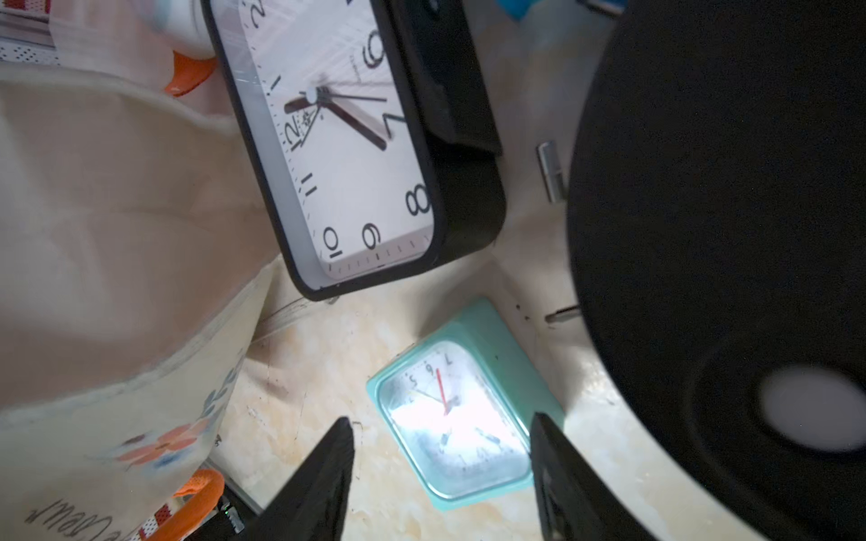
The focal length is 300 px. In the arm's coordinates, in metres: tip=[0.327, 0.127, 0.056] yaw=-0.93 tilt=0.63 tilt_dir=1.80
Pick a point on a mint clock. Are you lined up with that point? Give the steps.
Mint clock: at (459, 411)
Where the gripper would land if lowered straight down: (465, 407)
Gap right in the picture: about -0.003 m
Gap up in the picture: about -0.003 m
Picture right, in the arm's axes = (cos(yaw), sin(yaw)) = (cos(-0.93), sin(-0.93)) = (0.598, -0.802)
Picture up, in the arm's axes = (-sin(yaw), cos(yaw)) = (0.802, 0.598)
Move = gap right * picture right + gap up * picture up = -0.003 * (0.598, -0.802) + (-0.003) * (0.802, 0.598) = (-0.004, 0.001) m
New position = tip + move = (0.327, 0.127) + (-0.004, 0.001) = (0.323, 0.128) m
Length of the move = sqrt((-0.004)^2 + 0.001^2) = 0.004 m
Lined up (within 0.02 m)? 0.004 < 0.02, so yes
